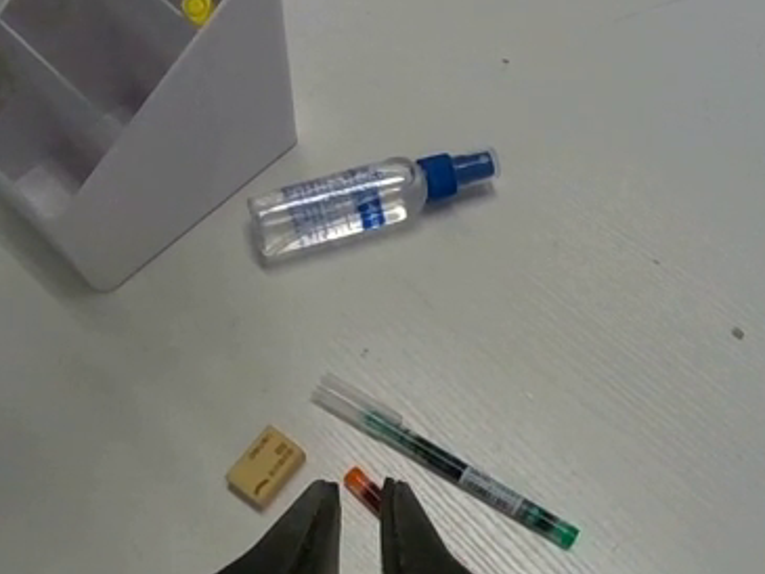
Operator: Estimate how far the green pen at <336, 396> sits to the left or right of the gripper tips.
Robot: 23 mm left
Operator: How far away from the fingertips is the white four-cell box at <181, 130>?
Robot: 287 mm
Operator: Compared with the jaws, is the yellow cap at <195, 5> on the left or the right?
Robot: Left
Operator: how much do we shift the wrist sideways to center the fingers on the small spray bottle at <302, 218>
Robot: 42 mm left
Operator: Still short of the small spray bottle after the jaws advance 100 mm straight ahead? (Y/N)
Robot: Y
